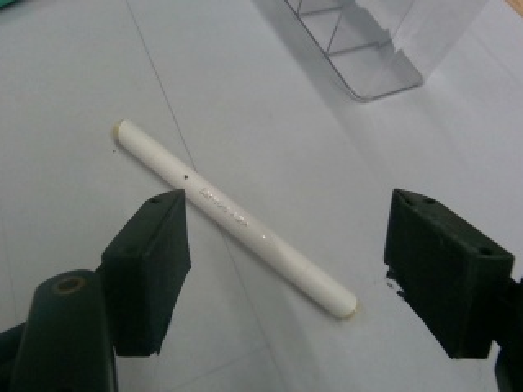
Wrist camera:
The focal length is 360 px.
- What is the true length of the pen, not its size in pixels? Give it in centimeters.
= 14
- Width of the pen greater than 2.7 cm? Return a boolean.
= False
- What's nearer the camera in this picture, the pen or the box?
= pen
